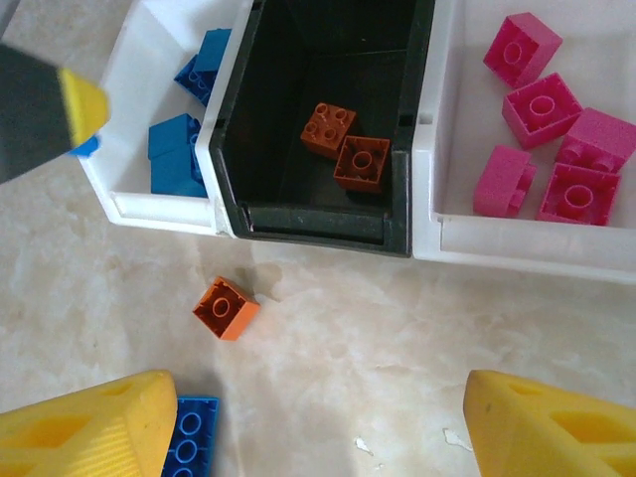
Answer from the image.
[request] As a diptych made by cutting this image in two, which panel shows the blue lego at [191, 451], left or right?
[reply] left
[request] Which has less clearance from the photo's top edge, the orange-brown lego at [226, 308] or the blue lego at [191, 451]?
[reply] the orange-brown lego
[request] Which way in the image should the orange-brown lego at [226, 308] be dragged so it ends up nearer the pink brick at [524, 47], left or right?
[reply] right
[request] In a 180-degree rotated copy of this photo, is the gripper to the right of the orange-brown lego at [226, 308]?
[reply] no
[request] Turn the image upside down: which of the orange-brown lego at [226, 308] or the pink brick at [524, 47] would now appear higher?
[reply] the orange-brown lego
